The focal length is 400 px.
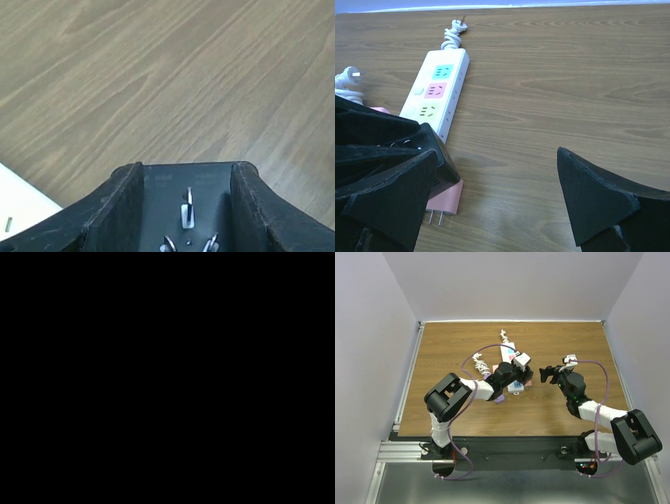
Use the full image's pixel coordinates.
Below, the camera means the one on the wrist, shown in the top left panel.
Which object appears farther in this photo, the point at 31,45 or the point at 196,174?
the point at 31,45

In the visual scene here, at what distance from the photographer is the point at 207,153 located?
0.841 feet

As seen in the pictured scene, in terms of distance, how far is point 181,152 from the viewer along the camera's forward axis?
25.8 centimetres

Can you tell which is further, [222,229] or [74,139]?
[74,139]

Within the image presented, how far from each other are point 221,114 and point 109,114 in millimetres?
74

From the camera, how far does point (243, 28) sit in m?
0.303

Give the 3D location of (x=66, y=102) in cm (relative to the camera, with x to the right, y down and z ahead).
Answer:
(-6.8, -1.6, 28.0)

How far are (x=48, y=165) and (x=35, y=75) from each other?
7.2 centimetres

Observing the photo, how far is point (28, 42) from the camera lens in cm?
30.6

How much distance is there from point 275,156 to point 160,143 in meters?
0.074

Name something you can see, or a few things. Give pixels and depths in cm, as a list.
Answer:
- black three-prong plug [186, 235]: 14.8 cm

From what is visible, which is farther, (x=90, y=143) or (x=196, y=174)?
(x=90, y=143)

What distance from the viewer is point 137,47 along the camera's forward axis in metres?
0.299

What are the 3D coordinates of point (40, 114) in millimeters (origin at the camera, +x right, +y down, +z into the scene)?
(-84, -7, 277)

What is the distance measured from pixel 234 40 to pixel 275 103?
6.0 cm

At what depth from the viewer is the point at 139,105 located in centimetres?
27.6

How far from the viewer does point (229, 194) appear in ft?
0.507

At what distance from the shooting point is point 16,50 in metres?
0.303
